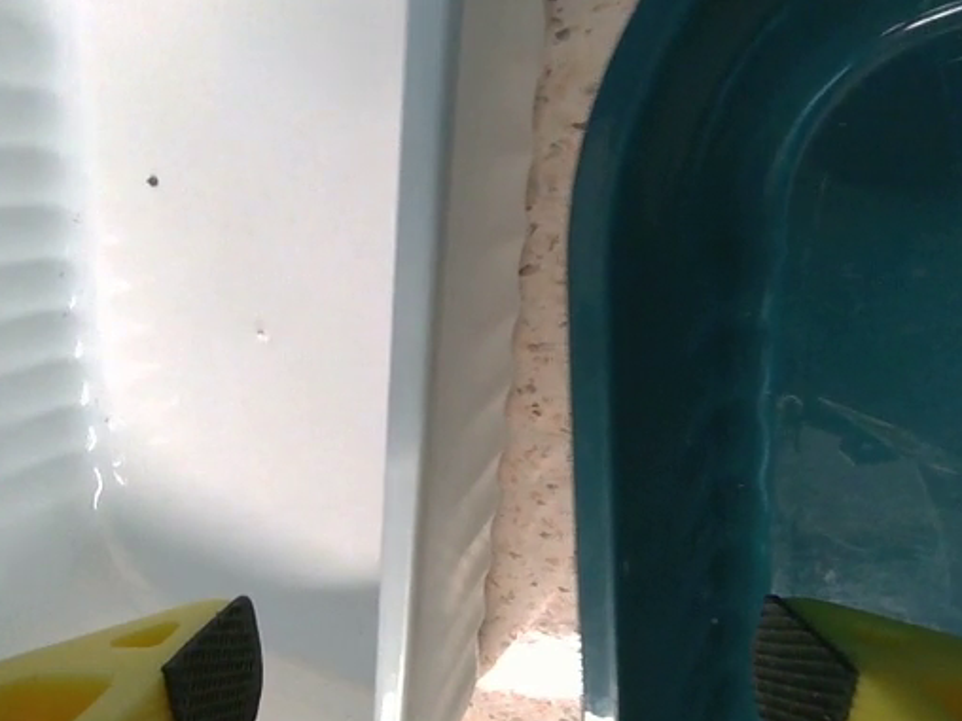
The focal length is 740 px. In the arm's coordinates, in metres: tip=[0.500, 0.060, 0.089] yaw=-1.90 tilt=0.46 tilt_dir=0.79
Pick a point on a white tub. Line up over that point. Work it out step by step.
White tub: at (211, 139)
Where the gripper would land: (642, 441)
Error right in the image ≈ -0.111 m
Error up in the image ≈ 0.064 m
Image right, in the arm's axes = (cos(yaw), sin(yaw)) = (cos(-1.90), sin(-1.90)) = (-0.323, -0.946)
Image up, in the arm's axes = (-sin(yaw), cos(yaw)) = (0.946, -0.323)
Move = error right × image right + error up × image up = -0.111 × (-0.323, -0.946) + 0.064 × (0.946, -0.323) = (0.096, 0.084) m
New position = tip + move = (0.500, 0.060) + (0.096, 0.084) = (0.596, 0.144) m
Distance to move = √(0.096² + 0.084²) = 0.128 m
Lined up before moving (within 0.02 m)? 0.128 ≥ 0.02, so no
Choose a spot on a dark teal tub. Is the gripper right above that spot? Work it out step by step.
Dark teal tub: at (834, 224)
Where the gripper would land: (642, 441)
Error right in the image ≈ 0.033 m
Error up in the image ≈ 0.047 m
Image right, in the arm's axes = (cos(yaw), sin(yaw)) = (cos(-1.90), sin(-1.90)) = (-0.323, -0.946)
Image up, in the arm's axes = (-sin(yaw), cos(yaw)) = (0.946, -0.323)
Move = error right × image right + error up × image up = 0.033 × (-0.323, -0.946) + 0.047 × (0.946, -0.323) = (0.034, -0.046) m
New position = tip + move = (0.500, 0.060) + (0.034, -0.046) = (0.534, 0.014) m
Distance to move = √(0.034² + (-0.046)²) = 0.057 m
Lined up (within 0.02 m)? 0.057 ≥ 0.02, so no
